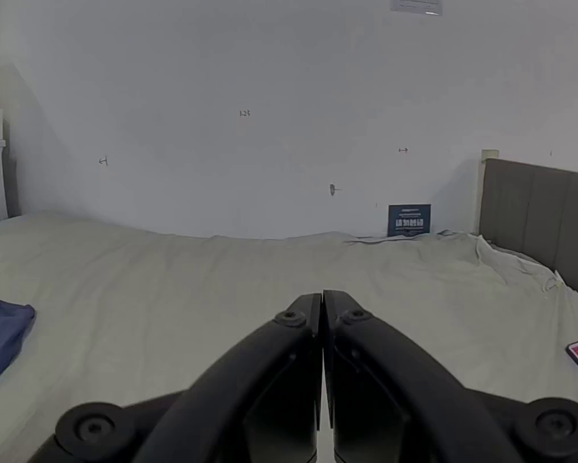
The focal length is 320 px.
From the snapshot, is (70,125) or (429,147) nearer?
(429,147)

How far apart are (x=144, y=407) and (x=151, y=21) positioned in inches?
55.89

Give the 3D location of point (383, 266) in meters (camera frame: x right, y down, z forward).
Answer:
(0.268, 0.106, 0.909)

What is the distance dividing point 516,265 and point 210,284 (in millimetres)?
822

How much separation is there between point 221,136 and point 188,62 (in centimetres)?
32.6

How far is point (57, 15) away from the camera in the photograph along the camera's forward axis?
3.474 feet

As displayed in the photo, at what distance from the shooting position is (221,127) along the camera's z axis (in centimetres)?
116.3

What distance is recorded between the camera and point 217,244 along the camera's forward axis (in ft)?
3.667

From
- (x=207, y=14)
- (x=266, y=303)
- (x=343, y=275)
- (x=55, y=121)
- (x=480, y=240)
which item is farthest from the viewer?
(x=55, y=121)

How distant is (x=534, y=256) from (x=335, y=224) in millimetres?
718

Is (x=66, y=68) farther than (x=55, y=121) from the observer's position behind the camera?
No

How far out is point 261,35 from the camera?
1.049m

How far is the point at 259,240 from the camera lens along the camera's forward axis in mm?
1184

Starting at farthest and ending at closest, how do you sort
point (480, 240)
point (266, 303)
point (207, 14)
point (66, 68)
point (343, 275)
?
point (66, 68)
point (207, 14)
point (480, 240)
point (343, 275)
point (266, 303)

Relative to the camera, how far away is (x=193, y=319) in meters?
0.663

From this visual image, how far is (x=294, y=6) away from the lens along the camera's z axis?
100.4 cm

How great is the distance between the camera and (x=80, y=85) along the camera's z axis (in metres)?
1.153

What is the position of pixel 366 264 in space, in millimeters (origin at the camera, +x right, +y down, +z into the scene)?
(222, 101, 935)

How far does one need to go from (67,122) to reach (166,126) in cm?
53.2

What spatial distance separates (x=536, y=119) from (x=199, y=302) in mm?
1440

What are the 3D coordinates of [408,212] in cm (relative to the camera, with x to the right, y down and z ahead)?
(46.6, -6.5, 120.8)

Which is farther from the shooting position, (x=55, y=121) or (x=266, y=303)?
(x=55, y=121)

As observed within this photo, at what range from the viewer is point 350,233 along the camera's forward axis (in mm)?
1248
